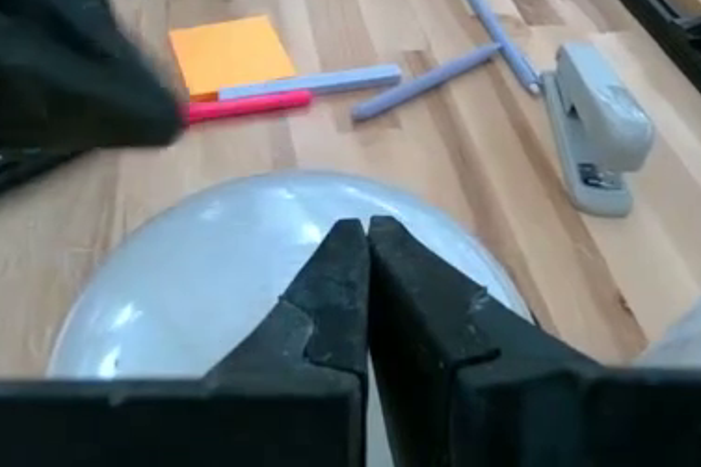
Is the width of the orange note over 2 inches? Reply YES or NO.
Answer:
YES
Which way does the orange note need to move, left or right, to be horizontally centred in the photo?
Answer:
right
